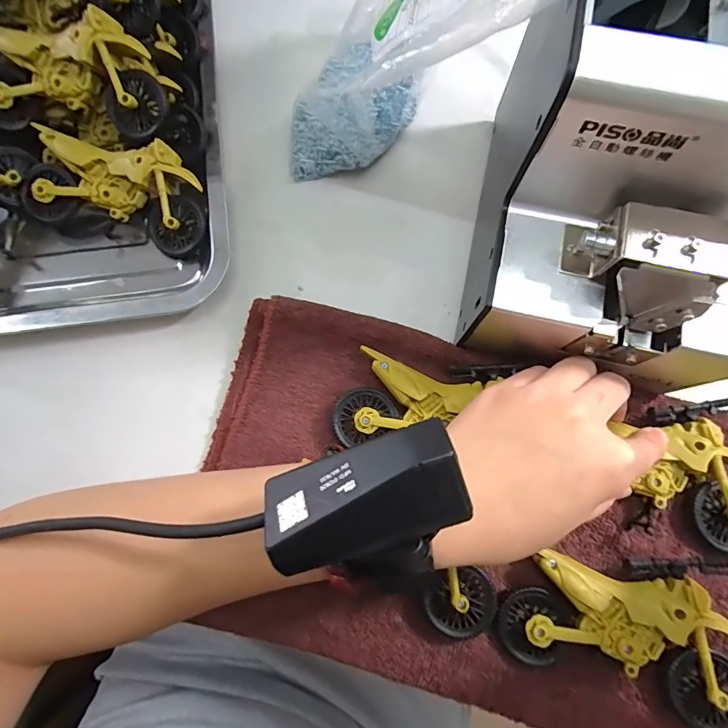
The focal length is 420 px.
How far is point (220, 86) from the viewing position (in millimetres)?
293

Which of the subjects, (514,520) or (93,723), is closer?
(514,520)

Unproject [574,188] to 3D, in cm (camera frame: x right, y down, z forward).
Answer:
(9.6, -8.0, 19.3)

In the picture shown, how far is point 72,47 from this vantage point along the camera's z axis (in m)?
0.239

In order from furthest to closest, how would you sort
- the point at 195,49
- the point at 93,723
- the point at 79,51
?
the point at 93,723, the point at 195,49, the point at 79,51

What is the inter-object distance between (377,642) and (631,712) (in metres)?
0.132

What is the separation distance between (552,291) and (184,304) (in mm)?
208

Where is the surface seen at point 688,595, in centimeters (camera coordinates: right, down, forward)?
(16.1, 11.5, 21.0)

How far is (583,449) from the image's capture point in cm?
17.5

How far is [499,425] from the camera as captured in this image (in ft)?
0.621

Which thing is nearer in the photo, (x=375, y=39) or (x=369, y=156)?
(x=375, y=39)

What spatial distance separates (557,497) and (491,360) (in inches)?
3.68

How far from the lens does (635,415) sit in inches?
9.87

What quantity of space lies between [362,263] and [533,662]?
24.7 centimetres

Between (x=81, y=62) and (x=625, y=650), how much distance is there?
43.3 centimetres

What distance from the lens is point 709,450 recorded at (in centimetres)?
22.5

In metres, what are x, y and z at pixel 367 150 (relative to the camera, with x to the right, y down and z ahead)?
(0.002, -0.146, 0.285)

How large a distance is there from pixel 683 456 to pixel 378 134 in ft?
0.883

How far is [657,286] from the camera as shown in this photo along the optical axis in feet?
0.572

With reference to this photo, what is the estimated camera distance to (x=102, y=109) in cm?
26.8

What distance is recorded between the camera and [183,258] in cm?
27.7

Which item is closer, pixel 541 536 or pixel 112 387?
pixel 541 536

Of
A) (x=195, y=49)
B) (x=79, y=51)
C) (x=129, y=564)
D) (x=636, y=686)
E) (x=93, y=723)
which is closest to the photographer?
(x=129, y=564)
